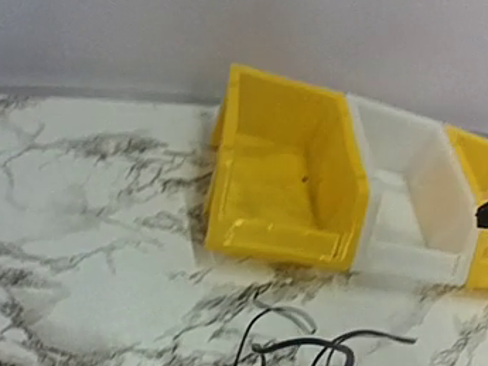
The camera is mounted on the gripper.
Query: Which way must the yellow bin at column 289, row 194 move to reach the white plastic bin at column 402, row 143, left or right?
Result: right
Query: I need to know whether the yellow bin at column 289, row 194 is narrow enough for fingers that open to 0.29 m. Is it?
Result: Yes
